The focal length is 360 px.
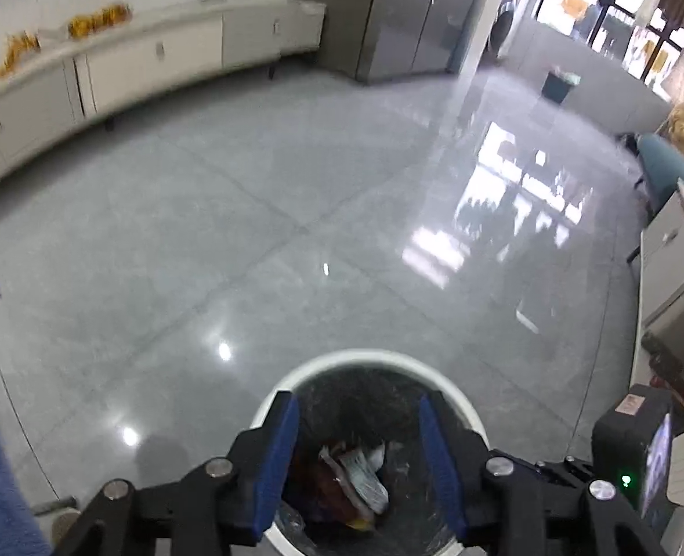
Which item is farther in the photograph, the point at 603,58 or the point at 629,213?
the point at 603,58

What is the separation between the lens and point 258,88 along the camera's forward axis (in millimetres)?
1409

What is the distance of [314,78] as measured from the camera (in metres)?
1.574

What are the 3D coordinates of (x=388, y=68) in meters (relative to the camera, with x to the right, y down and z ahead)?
(0.227, -1.088, 1.605)

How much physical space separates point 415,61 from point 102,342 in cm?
196.1

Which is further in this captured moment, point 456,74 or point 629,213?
point 456,74

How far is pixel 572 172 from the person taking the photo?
148.5 centimetres

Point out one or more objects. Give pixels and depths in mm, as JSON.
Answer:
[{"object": "floor", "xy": [260, 195], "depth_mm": 927}]

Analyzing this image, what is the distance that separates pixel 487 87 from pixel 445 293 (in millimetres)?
2051

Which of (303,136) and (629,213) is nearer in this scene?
(303,136)

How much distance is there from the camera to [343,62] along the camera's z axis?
1.549m

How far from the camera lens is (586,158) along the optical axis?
1.702m

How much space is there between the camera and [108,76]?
873 mm

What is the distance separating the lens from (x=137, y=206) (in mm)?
842

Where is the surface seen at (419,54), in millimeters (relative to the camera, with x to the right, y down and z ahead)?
(416, -1276, 1702)

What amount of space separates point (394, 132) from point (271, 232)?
29.43 inches

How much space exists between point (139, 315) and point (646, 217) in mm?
2333

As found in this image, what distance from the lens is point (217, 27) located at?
3.546 ft
